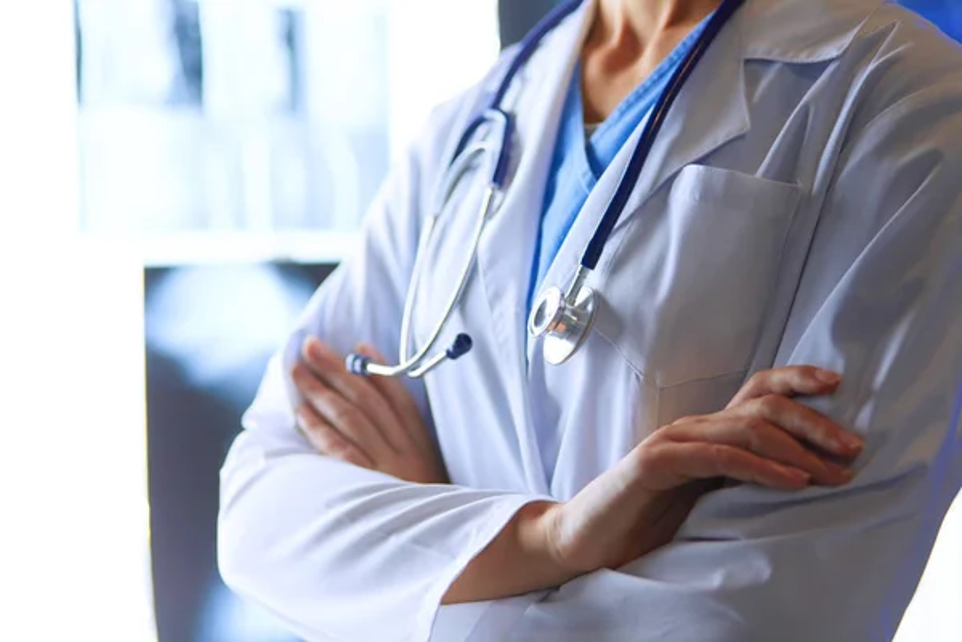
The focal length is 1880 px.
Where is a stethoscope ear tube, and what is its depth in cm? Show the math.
Pixel: (464, 278)
Opposite edges: (400, 374), (505, 121)
Size in the image = sqrt((505 - 400)^2 + (374 - 121)^2) = 274 px
True size: about 16.5 cm
Distance from the camera = focal length * true size / size in the image = 1880 * 16.5 / 274 = 113.2 cm
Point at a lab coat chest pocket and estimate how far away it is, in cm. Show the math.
Pixel: (698, 275)
Opposite edges: (643, 374), (751, 175)
Size in the image = sqrt((751 - 643)^2 + (374 - 175)^2) = 226 px
True size: about 12.0 cm
Distance from the camera = focal length * true size / size in the image = 1880 * 12.0 / 226 = 99.8 cm
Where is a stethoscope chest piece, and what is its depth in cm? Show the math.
Pixel: (561, 321)
Opposite edges: (545, 360), (581, 288)
Size in the image = sqrt((581 - 545)^2 + (360 - 288)^2) = 80 px
True size: about 4.3 cm
Distance from the camera = focal length * true size / size in the image = 1880 * 4.3 / 80 = 101.0 cm
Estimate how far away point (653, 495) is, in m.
0.95
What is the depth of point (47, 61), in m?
1.32
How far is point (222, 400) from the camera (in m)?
1.41
